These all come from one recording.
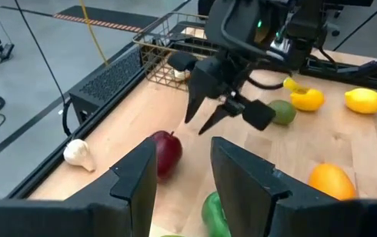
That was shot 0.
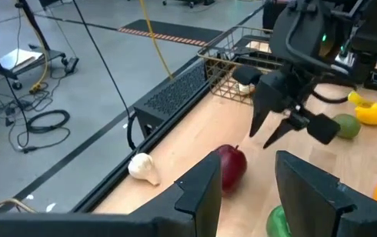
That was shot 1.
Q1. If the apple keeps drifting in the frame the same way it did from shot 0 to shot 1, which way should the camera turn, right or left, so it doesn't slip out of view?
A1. right

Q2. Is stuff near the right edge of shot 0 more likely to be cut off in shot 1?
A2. yes

